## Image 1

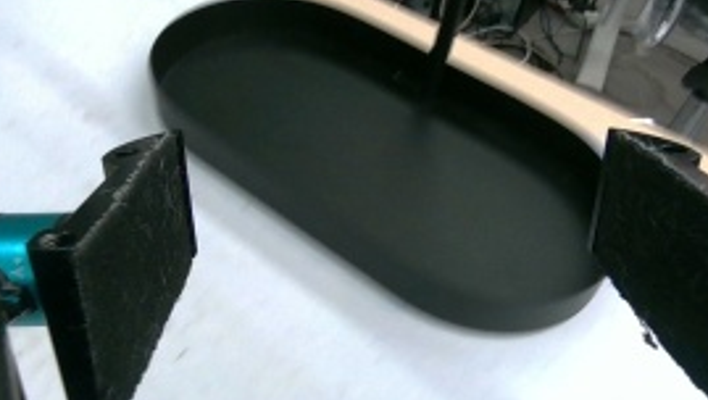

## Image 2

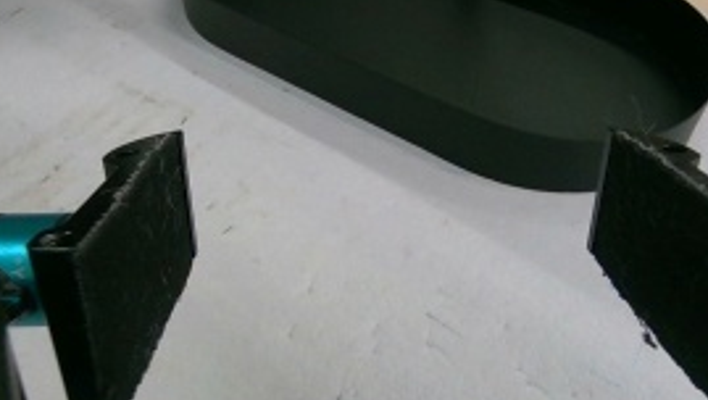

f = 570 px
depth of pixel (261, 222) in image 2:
22.6 centimeters.
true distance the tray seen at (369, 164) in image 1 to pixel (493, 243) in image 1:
8.4 centimeters.
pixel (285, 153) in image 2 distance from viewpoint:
25.2 centimeters.
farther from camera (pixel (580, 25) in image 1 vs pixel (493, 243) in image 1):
Pixel (580, 25) in image 1.
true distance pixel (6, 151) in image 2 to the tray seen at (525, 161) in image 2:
22.4 centimeters.
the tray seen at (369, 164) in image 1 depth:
33.6 centimeters.
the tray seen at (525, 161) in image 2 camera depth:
22.9 centimeters.
